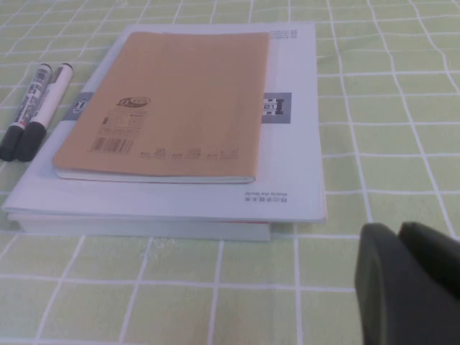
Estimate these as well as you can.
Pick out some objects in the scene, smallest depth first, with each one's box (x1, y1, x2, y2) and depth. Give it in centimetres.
1. white book: [3, 23, 326, 222]; 28.4 cm
2. white book: [9, 213, 271, 242]; 29.6 cm
3. brown notebook: [52, 32, 270, 183]; 34.9 cm
4. black and white marker: [0, 64, 52, 162]; 37.4 cm
5. black and white marker: [15, 63, 73, 162]; 37.6 cm

